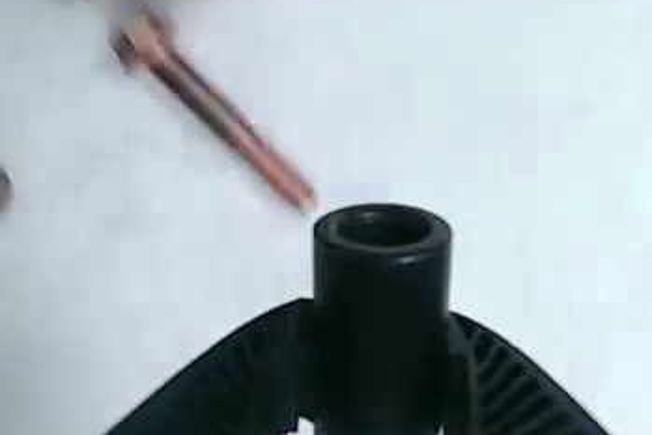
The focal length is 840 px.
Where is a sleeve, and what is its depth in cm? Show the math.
Position in the image: (382, 307)
Opposite edges: (312, 345), (456, 345)
Size in pixels = 456 − 312 = 144 px
True size ≈ 2.2 cm
Depth = focal length × true size ÷ size in pixels = 840 × 2.2 ÷ 144 = 12.8 cm
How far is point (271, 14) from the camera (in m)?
0.244
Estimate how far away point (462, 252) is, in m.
0.257
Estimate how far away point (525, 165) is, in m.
0.253
